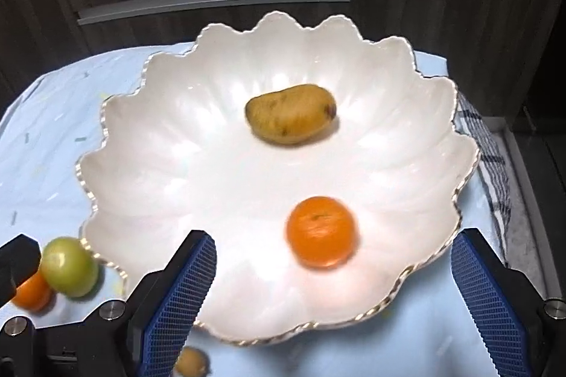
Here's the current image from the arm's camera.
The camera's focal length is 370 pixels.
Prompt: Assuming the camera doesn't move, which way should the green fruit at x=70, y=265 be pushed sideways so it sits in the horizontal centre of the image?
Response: right

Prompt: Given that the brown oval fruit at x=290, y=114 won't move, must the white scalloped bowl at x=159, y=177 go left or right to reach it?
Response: right

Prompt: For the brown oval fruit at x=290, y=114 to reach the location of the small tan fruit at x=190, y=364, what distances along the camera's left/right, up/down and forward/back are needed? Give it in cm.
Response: left: 5.5 centimetres, then down: 15.9 centimetres, then back: 10.6 centimetres

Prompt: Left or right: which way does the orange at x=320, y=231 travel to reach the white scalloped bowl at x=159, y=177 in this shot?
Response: left

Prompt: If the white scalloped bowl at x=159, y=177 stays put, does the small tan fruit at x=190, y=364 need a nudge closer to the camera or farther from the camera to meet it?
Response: farther

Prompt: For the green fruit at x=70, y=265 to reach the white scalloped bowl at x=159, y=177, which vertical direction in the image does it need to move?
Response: up

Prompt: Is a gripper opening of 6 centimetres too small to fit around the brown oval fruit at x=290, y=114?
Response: no

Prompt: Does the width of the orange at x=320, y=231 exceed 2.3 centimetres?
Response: yes

